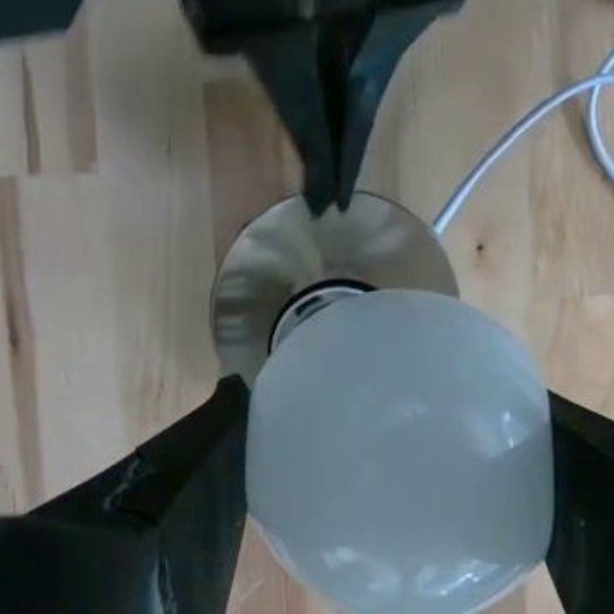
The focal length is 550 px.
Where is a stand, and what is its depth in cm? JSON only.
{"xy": [326, 268], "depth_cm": 21.9}
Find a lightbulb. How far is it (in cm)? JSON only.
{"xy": [399, 447], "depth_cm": 8.5}
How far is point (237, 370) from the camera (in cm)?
22.9
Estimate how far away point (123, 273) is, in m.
0.225
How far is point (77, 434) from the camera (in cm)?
23.5
